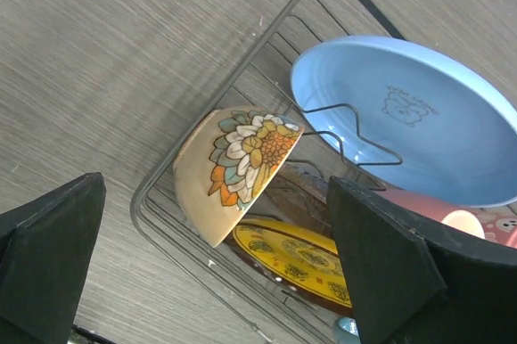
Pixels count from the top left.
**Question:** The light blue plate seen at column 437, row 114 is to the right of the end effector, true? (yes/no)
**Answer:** Yes

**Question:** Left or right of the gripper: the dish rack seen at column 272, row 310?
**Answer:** Right

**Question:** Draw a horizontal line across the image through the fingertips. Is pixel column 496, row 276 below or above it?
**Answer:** Below

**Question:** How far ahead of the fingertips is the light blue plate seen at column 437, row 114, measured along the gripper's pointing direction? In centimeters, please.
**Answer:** 12.4 centimeters

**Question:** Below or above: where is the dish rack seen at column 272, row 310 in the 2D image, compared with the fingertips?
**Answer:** Below

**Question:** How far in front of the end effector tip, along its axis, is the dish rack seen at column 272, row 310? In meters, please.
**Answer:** 0.029 meters

